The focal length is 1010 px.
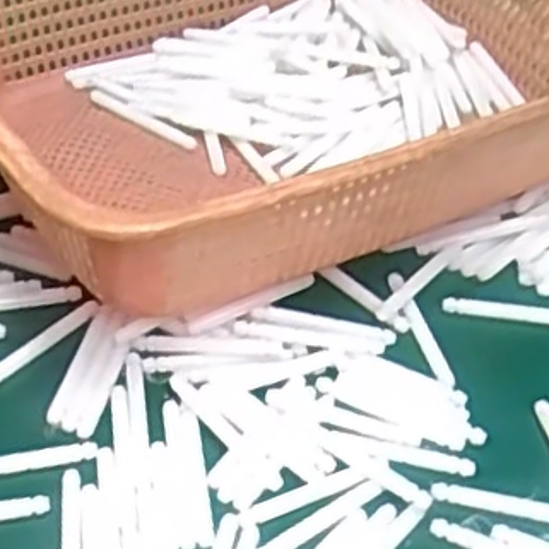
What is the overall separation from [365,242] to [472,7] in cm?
17.6

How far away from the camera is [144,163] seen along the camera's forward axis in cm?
45.0

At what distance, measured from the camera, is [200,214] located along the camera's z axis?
1.054ft

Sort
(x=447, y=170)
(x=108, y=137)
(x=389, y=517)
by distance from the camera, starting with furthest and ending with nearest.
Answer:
(x=108, y=137) → (x=447, y=170) → (x=389, y=517)

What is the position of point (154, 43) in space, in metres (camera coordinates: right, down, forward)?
(-0.061, -0.117, 0.505)

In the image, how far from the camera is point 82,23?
1.579 ft

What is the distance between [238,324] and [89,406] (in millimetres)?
66

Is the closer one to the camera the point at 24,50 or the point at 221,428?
the point at 221,428

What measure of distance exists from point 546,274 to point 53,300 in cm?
20.4

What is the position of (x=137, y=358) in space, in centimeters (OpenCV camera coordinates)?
(-5.2, 3.2, 38.2)

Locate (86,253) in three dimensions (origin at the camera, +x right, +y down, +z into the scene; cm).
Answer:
(-6.8, -0.7, 36.0)

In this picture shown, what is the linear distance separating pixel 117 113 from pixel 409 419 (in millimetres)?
203

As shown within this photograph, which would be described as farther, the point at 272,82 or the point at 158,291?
the point at 272,82

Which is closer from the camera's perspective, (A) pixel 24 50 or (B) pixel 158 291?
(B) pixel 158 291

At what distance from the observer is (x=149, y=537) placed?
1.096 feet

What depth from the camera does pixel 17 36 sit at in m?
0.466

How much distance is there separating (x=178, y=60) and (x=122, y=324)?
0.163 meters

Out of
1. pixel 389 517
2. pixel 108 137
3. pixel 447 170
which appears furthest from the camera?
pixel 108 137

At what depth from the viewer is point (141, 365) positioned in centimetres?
38.1

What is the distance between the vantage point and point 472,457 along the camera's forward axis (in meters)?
0.366

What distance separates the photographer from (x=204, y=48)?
49.7 centimetres

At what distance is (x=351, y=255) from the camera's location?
0.404m

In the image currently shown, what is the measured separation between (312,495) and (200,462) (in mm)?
41
